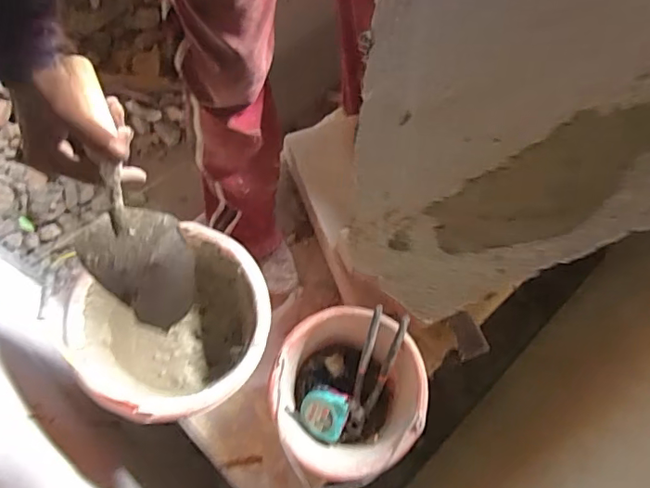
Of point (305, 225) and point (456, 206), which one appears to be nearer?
point (456, 206)

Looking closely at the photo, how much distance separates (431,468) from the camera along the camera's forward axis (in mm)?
1425

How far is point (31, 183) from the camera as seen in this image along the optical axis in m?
1.84

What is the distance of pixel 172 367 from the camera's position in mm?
865

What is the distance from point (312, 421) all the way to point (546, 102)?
762mm

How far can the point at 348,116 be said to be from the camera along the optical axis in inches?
44.75

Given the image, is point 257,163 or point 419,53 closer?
point 419,53

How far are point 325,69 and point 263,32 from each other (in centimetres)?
167.8

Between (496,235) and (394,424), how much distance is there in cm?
63.2

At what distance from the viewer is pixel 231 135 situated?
766 millimetres

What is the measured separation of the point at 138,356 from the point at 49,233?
1.16 metres

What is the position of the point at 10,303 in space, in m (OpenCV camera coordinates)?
(-0.850, 0.162, 1.448)

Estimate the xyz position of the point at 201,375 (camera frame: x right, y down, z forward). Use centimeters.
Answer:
(-20.3, 21.6, 88.5)

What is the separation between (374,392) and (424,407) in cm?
9.8

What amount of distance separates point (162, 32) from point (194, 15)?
1650 mm

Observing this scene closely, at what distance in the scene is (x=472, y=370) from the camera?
70.11 inches

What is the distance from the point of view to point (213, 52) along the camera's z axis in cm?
60.2

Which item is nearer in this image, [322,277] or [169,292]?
[169,292]

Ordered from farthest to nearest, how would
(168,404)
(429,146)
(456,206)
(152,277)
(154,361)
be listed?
1. (154,361)
2. (168,404)
3. (152,277)
4. (429,146)
5. (456,206)

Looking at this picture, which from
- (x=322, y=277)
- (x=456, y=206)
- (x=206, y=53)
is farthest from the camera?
(x=322, y=277)

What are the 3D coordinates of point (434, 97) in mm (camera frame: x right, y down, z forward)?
(66, -88, 327)

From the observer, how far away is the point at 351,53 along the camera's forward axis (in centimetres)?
100.3

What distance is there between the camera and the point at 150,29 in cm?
208.0
